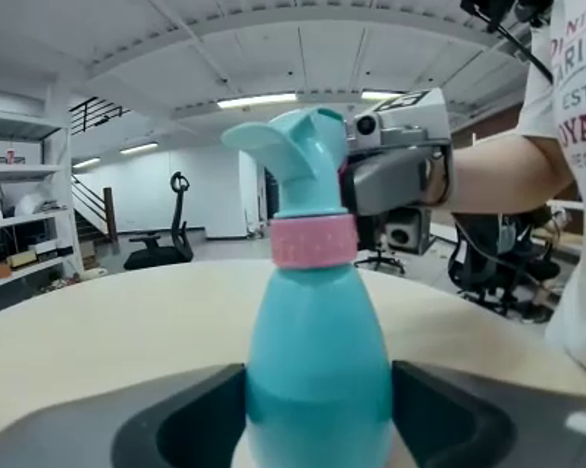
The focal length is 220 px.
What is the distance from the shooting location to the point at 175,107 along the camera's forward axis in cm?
381.8

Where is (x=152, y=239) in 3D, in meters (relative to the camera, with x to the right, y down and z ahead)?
(-1.085, 0.029, 1.580)

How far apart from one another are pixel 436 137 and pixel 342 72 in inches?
146.30

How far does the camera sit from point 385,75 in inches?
114.21

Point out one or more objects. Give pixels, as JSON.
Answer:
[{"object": "pink collar", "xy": [315, 241]}, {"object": "spray bottle", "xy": [317, 379]}]

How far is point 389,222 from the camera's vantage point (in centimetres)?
19.8

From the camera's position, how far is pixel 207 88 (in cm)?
329.4

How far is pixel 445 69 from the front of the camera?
2.403 meters

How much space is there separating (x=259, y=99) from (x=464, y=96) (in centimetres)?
355.7

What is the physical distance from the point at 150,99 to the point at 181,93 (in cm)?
58.1

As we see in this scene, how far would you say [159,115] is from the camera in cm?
366.0

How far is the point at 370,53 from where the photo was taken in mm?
2402

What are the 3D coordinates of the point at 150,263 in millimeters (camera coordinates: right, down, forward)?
(-1174, 221, 1669)

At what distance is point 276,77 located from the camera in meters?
3.118
